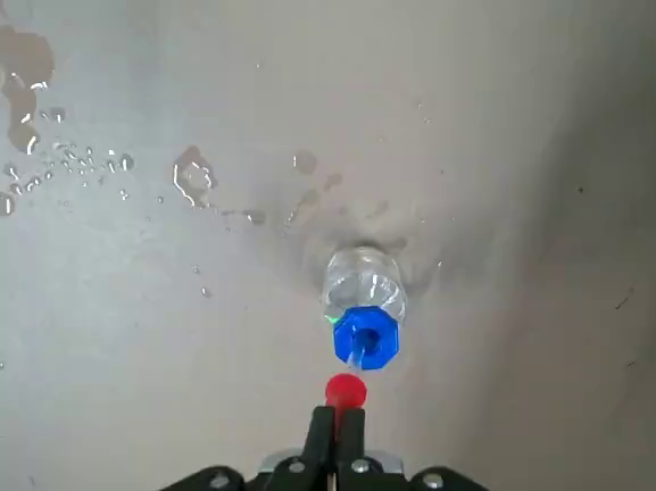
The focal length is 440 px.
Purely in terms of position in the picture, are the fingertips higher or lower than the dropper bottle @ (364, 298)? Lower
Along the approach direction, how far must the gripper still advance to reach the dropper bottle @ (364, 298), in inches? 4.6
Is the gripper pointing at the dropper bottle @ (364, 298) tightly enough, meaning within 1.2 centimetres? No
